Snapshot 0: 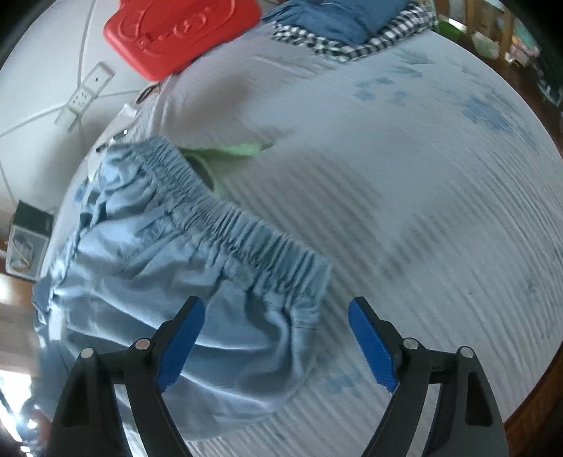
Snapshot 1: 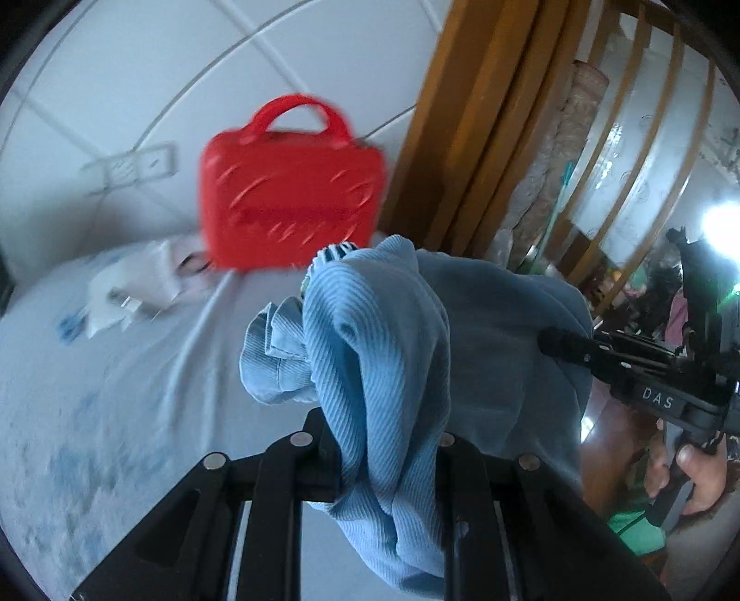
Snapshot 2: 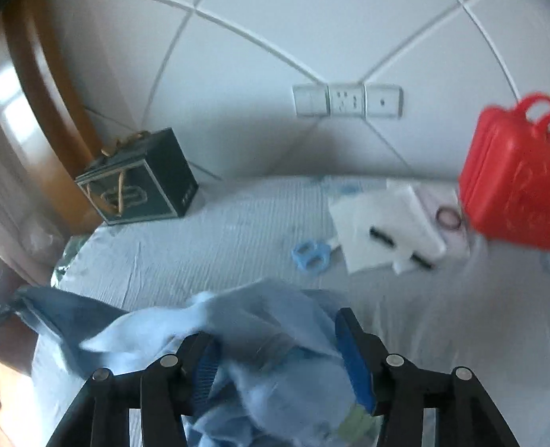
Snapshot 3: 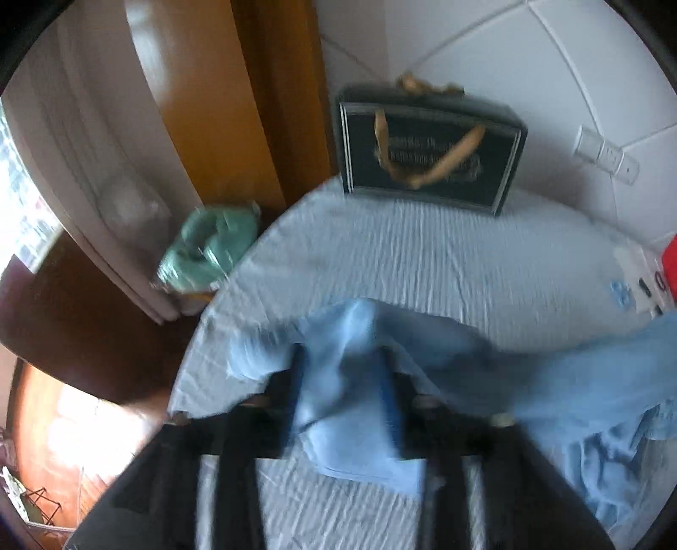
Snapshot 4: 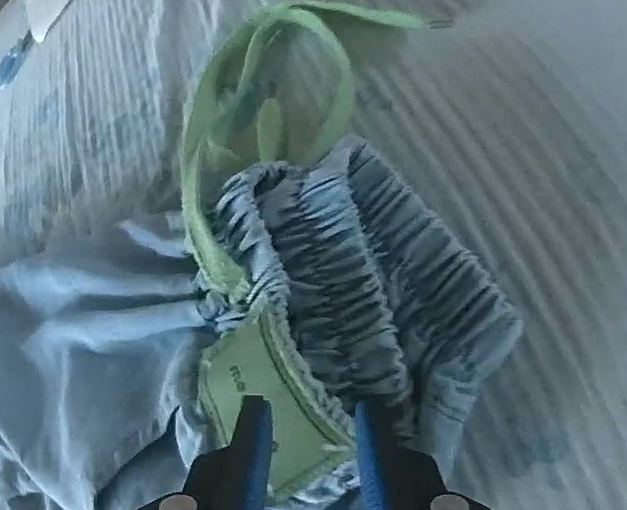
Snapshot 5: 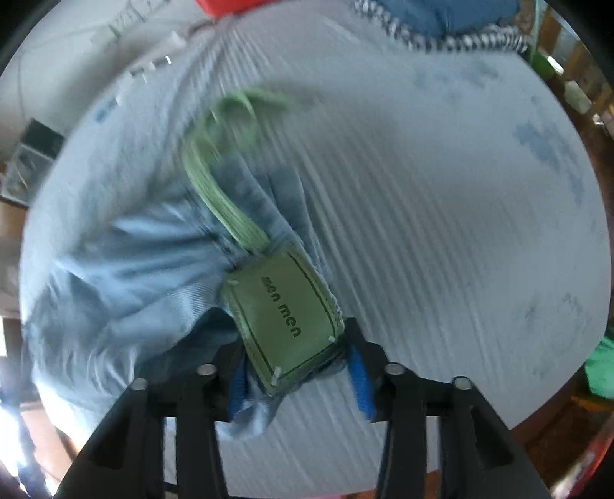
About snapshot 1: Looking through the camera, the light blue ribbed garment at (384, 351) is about 66mm away.
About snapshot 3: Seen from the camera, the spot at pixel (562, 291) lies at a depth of 297mm.
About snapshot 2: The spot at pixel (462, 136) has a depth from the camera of 489mm.
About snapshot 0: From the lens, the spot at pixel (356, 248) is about 139mm away.
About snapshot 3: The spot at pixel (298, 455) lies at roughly 227mm from the camera.
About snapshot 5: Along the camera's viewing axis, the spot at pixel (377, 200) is 163mm out.
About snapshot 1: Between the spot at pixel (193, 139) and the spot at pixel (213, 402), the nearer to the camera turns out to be the spot at pixel (213, 402).
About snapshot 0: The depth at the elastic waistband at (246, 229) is 150mm.
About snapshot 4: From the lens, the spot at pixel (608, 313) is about 157mm away.
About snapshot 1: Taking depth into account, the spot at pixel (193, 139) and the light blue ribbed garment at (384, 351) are 679mm apart.
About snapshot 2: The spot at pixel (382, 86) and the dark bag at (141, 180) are 571mm apart.
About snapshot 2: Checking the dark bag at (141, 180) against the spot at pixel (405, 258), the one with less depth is the spot at pixel (405, 258).
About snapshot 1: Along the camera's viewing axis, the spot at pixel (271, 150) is 325mm out.
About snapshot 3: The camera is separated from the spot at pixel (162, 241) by 921mm.
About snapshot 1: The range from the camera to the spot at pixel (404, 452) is 71mm.
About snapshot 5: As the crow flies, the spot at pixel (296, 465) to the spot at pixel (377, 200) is 223mm.
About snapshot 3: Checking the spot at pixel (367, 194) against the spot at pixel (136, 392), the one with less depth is the spot at pixel (367, 194).
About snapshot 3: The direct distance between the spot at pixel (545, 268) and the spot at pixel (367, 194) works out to 322mm.
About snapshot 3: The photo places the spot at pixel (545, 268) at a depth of 322mm.
